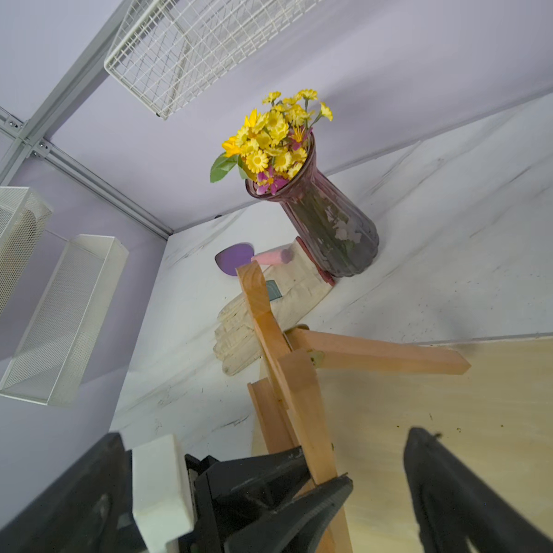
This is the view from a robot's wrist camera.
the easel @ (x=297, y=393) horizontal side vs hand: right
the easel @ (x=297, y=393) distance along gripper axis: 4.4 centimetres
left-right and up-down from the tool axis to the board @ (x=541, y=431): right by 26.5 centimetres, then down by 17.1 centimetres
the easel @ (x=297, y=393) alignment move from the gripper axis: right by 1.6 centimetres, then down by 2.5 centimetres
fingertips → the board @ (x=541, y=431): 34.4 centimetres
